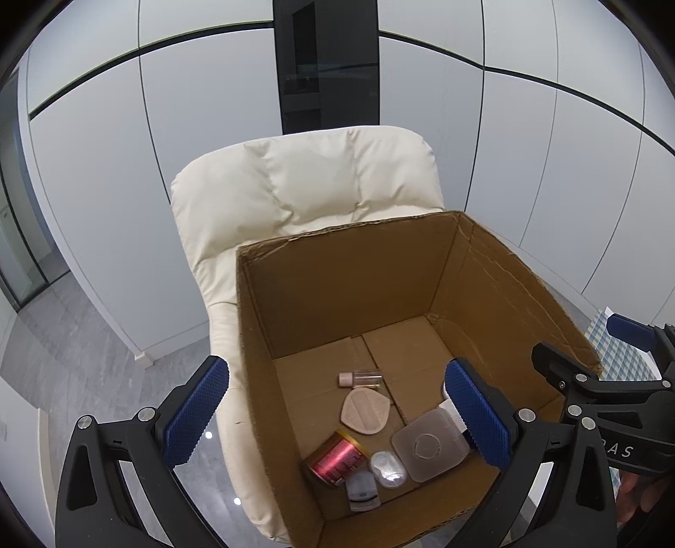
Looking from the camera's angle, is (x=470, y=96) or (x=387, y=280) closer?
(x=387, y=280)

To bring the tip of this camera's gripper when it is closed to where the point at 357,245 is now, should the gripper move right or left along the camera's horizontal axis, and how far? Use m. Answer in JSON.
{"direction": "right", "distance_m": 0.026}

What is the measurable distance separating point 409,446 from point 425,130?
1.14 m

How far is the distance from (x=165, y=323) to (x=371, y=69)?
46.09 inches

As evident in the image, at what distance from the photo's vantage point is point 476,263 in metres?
0.32

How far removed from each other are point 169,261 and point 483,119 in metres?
1.61

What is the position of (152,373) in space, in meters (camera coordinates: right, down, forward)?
(-0.743, 0.359, 0.814)

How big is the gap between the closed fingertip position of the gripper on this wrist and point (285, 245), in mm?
166

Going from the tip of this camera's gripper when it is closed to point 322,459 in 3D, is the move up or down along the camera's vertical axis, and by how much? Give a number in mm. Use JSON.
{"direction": "down", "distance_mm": 162}

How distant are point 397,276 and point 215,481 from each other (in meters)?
0.78

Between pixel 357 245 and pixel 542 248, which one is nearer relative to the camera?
pixel 357 245

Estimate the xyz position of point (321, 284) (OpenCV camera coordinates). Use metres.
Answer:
(-0.018, -0.001, 0.321)

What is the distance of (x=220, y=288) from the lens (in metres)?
0.37

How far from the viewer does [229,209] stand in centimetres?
36.8

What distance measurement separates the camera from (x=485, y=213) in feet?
4.34

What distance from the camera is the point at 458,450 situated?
0.742 feet

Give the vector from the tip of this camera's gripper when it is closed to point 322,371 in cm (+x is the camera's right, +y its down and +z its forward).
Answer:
(-2.0, 9.7, 25.0)

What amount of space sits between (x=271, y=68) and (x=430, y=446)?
0.89 m

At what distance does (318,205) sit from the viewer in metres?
0.45

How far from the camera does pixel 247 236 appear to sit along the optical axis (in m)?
0.40

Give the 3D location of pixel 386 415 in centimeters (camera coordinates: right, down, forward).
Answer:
(6.8, 17.4, 31.2)

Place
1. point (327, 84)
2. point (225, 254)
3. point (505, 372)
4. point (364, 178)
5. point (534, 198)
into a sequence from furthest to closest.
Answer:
1. point (534, 198)
2. point (327, 84)
3. point (364, 178)
4. point (225, 254)
5. point (505, 372)

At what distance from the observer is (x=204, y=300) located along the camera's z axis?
373mm

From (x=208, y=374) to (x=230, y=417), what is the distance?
175 millimetres

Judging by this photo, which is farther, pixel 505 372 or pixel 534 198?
pixel 534 198

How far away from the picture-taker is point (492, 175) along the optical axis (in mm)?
1174

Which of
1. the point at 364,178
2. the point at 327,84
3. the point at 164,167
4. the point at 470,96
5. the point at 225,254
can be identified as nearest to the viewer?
the point at 225,254
